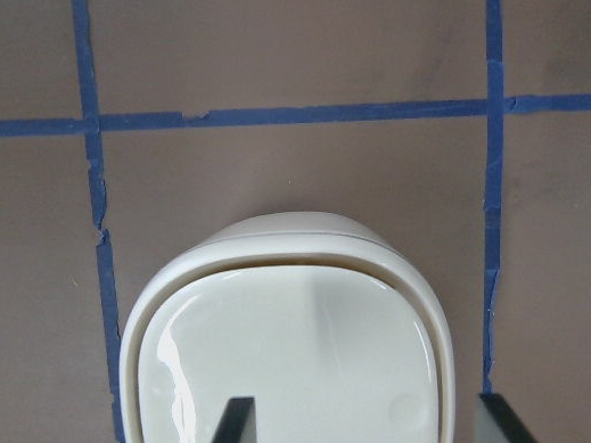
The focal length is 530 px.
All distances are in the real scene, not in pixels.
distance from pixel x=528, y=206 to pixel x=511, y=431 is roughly nine inches
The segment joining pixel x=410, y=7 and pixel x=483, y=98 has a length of three inches.
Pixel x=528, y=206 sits thirteen inches from the camera.
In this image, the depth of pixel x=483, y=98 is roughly twelve inches.
